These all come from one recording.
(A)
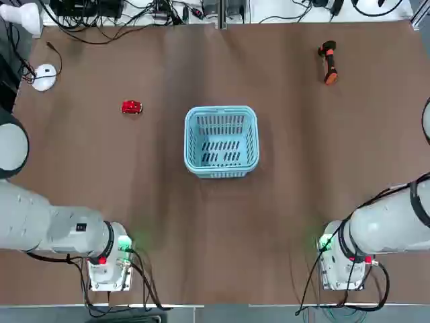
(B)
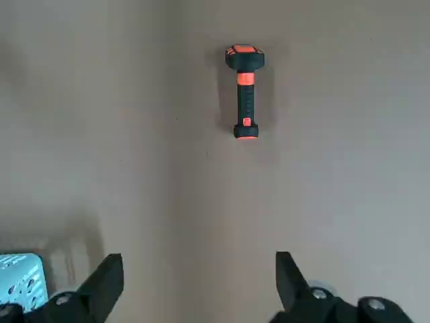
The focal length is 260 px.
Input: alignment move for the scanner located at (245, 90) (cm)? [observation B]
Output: right by 6.3 centimeters / up by 15.0 centimeters
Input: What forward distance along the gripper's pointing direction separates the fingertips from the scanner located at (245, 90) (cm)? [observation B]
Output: about 35.4 centimeters
